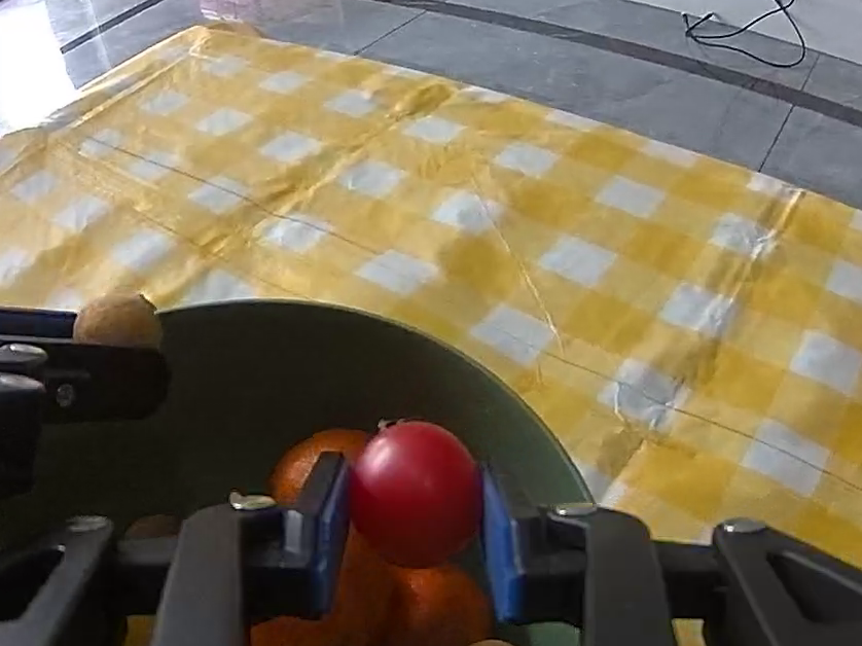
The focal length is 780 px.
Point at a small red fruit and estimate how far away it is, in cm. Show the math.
Pixel: (416, 491)
Endpoints: (416, 421), (416, 569)
Apparent size = 569 - 421 = 148 px
Physical size ≈ 2.7 cm
Distance from the camera = focal length × physical size / apparent size = 780 × 2.7 / 148 = 14.2 cm
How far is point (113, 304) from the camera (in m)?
0.19
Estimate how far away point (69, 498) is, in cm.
22.4
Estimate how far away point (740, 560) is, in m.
0.08
